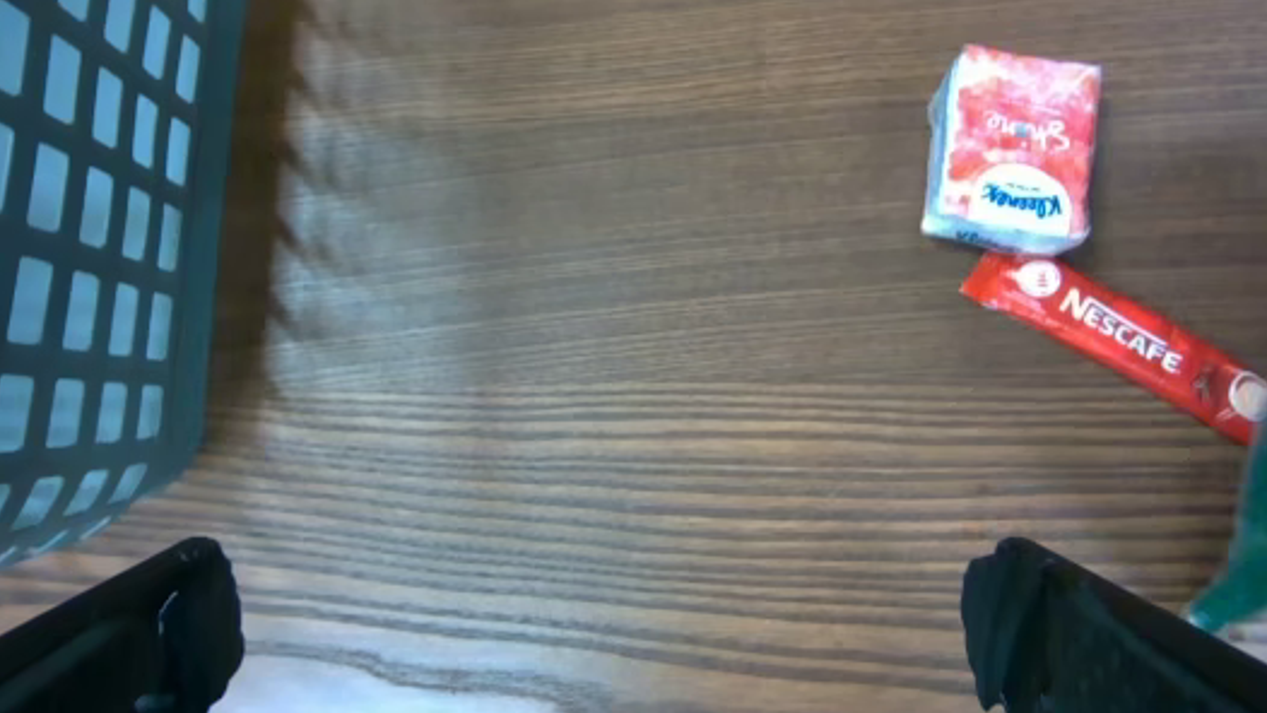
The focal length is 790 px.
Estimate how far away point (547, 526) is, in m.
0.329
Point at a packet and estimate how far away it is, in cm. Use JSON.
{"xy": [1015, 104], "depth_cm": 30.1}
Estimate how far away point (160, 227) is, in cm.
30.8
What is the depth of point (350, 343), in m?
0.352
